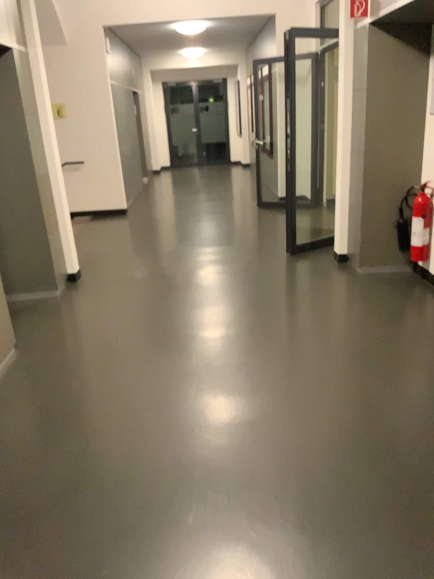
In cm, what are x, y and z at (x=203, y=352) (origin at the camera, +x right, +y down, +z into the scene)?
(-8, 46, 318)

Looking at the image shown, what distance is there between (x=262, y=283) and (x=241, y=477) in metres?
2.42

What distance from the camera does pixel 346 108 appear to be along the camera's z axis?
13.8 ft

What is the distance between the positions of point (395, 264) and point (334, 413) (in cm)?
242

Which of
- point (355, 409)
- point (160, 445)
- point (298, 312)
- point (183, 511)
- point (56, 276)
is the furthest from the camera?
point (56, 276)

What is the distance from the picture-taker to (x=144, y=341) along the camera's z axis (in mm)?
3398

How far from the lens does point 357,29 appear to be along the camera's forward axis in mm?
3840

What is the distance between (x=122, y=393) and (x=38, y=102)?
2.80 m

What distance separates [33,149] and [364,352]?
3.14 meters

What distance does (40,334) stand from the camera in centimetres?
362

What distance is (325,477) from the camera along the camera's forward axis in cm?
206

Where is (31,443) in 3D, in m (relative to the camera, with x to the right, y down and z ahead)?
(-0.92, 0.80, 2.41)

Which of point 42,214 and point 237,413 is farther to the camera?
point 42,214

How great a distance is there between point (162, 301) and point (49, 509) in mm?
2254

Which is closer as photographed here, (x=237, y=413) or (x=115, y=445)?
(x=115, y=445)

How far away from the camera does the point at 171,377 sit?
2908 millimetres

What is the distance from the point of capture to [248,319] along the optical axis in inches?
143

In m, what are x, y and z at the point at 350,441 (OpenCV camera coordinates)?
(0.63, 0.74, 2.26)

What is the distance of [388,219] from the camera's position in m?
4.36

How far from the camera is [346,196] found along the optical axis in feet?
14.8

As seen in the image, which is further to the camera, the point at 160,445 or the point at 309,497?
the point at 160,445

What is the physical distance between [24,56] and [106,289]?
81.2 inches

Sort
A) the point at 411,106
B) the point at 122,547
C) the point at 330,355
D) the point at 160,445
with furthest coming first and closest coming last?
the point at 411,106 > the point at 330,355 > the point at 160,445 > the point at 122,547
